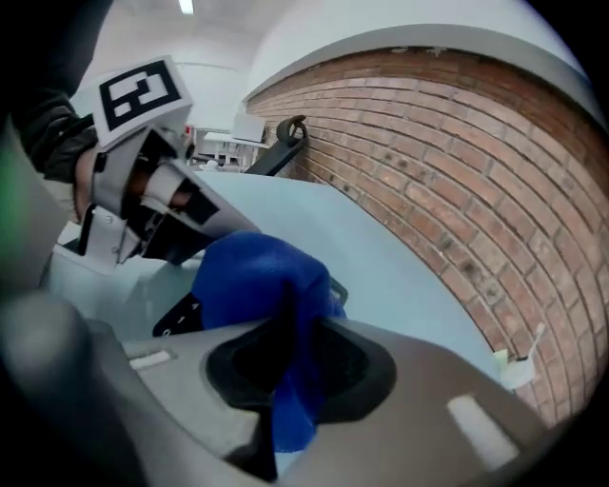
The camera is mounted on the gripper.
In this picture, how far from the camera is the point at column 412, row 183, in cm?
Estimated at 36.2 cm.
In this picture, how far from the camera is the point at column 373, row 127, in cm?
Estimated at 42.9 cm.
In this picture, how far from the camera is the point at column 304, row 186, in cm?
Estimated at 49.1 cm.
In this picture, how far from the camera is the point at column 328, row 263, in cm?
Estimated at 23.7 cm.
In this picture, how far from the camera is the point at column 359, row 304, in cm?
Estimated at 19.1 cm.
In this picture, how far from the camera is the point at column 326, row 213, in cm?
Estimated at 38.2 cm.
